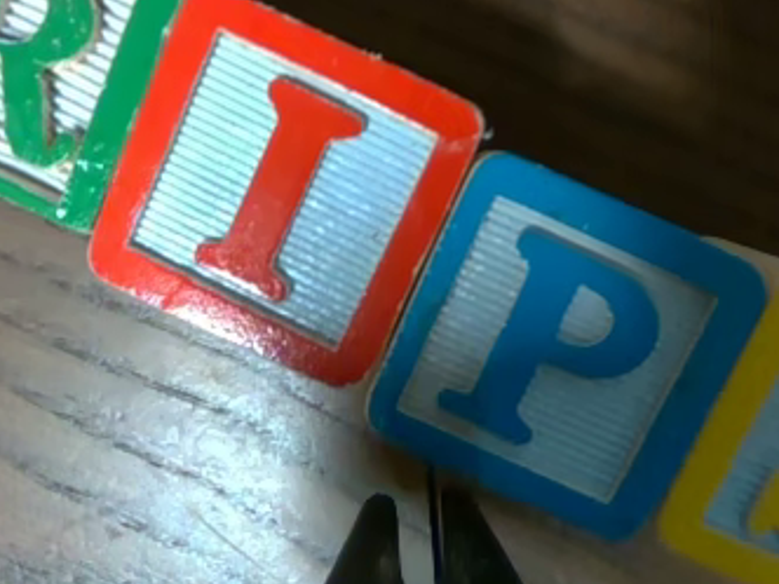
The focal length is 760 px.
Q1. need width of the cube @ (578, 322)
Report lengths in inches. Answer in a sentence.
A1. From the image, the width of the cube @ (578, 322) is estimated at 1.1 in.

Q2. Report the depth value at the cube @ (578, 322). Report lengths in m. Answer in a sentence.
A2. Relative to the camera, the cube @ (578, 322) sits at a depth of 0.071 m.

